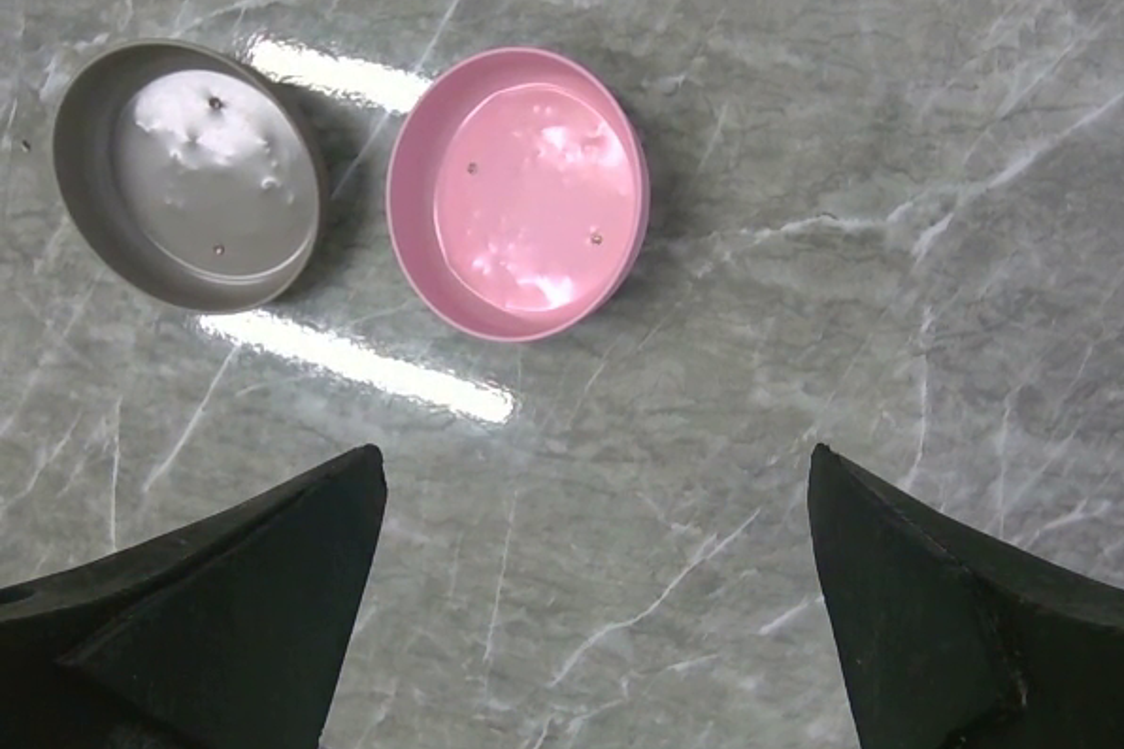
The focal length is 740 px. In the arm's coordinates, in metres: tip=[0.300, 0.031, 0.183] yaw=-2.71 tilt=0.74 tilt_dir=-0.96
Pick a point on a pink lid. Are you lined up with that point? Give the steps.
Pink lid: pixel (521, 189)
Going straight down, the gripper lands at: (675, 358)
Offset right in the picture ≈ -0.064 m
Offset up in the picture ≈ 0.071 m
Picture right, in the arm's axes = (cos(yaw), sin(yaw)) = (cos(-2.71), sin(-2.71)) = (-0.908, -0.418)
Picture up, in the arm's axes = (-sin(yaw), cos(yaw)) = (0.418, -0.908)
Move = offset right * picture right + offset up * picture up = -0.064 * (-0.908, -0.418) + 0.071 * (0.418, -0.908) = (0.088, -0.038) m
Goal = tip + move = (0.300, 0.031) + (0.088, -0.038) = (0.388, -0.007) m
Length of the move = sqrt(0.088^2 + (-0.038)^2) = 0.096 m
Lined up (within 0.02 m)? 0.096 >= 0.02, so no
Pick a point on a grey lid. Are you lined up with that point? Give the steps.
Grey lid: pixel (189, 174)
Going straight down, the gripper lands at: (675, 358)
Offset right in the picture ≈ -0.216 m
Offset up in the picture ≈ 0.082 m
Picture right, in the arm's axes = (cos(yaw), sin(yaw)) = (cos(-2.71), sin(-2.71)) = (-0.908, -0.418)
Picture up, in the arm's axes = (-sin(yaw), cos(yaw)) = (0.418, -0.908)
Move = offset right * picture right + offset up * picture up = -0.216 * (-0.908, -0.418) + 0.082 * (0.418, -0.908) = (0.230, 0.016) m
Goal = tip + move = (0.300, 0.031) + (0.230, 0.016) = (0.530, 0.047) m
Length of the move = sqrt(0.230^2 + 0.016^2) = 0.231 m
Lined up (within 0.02 m)? 0.231 >= 0.02, so no
